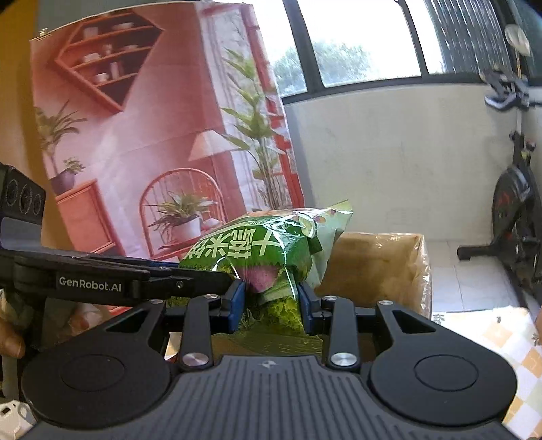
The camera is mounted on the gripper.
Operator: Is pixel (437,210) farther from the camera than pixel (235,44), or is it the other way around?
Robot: pixel (437,210)
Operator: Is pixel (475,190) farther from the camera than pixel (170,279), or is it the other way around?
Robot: pixel (475,190)
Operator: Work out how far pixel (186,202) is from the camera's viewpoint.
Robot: 1.130 m
